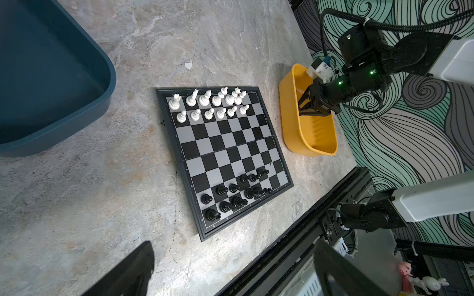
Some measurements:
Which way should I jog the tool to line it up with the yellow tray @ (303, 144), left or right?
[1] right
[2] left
1
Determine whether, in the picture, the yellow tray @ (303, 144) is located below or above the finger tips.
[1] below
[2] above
2
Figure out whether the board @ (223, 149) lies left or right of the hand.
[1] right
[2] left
2
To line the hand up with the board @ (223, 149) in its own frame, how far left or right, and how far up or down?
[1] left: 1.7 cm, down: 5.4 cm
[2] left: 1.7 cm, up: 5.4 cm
1
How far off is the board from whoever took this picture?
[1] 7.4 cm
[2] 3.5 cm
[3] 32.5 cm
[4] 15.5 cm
3
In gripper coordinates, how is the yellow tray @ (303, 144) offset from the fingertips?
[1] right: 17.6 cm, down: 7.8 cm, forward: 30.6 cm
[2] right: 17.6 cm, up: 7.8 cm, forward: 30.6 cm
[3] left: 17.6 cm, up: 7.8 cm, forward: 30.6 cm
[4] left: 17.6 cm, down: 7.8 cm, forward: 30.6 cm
1
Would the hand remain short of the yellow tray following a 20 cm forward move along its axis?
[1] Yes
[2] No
1
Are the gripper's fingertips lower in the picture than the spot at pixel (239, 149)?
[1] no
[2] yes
2
